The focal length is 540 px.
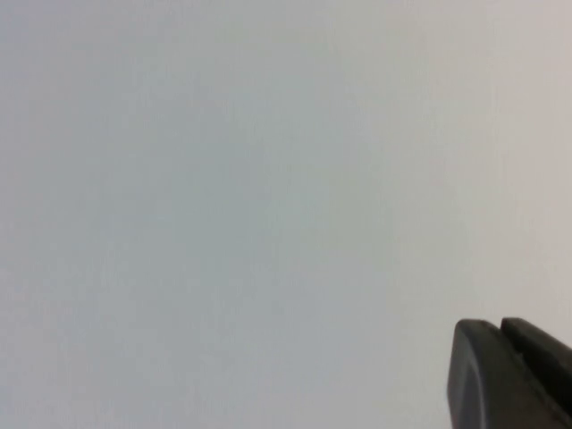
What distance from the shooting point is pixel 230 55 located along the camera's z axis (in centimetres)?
36.9

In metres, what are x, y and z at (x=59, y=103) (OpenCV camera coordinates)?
(-0.151, -0.081, 0.369)

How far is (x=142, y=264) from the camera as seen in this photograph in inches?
14.45

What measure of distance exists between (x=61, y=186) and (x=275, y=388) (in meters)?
0.20

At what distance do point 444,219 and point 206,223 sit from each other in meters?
0.16

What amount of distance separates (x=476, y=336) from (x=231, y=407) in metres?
0.29

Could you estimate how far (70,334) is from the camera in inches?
14.41

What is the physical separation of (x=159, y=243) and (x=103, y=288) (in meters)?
0.05

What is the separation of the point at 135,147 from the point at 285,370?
18.3cm

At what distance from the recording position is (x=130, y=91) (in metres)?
0.37

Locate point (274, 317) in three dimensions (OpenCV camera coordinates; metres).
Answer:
(-0.005, 0.065, 0.366)

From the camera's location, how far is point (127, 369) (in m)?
0.37

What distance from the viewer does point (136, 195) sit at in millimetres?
368

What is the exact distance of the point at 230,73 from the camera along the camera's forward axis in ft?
1.21

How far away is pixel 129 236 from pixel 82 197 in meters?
0.04

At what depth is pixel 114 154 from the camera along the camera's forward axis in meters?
0.37

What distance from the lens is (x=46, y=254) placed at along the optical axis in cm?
36.7

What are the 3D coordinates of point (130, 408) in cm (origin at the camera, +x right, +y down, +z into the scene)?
(-10.2, 12.6, 36.5)
